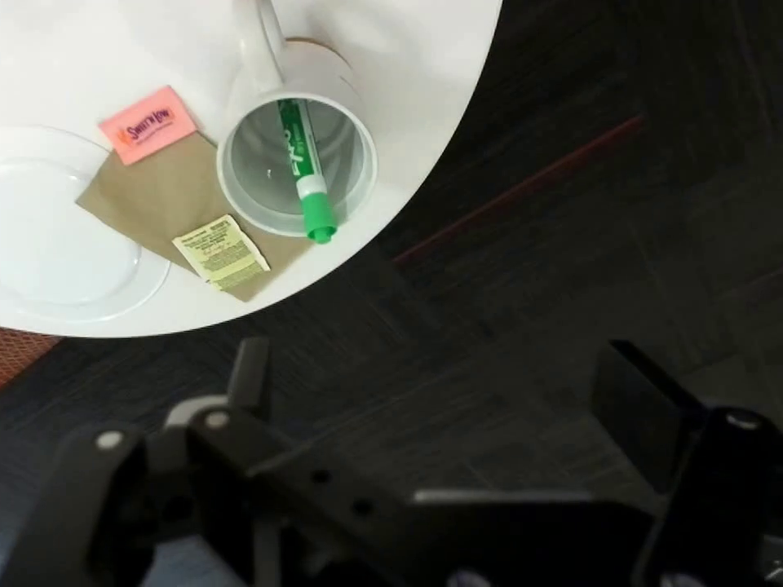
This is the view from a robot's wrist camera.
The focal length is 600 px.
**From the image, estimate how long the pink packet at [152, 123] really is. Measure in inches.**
About 2.3 in

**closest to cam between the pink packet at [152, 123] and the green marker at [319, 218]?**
The green marker

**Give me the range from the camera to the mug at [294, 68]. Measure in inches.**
About 12.9 in

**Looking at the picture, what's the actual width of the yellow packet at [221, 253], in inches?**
About 2.1 in

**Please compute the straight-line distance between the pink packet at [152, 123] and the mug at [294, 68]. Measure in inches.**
About 5.5 in

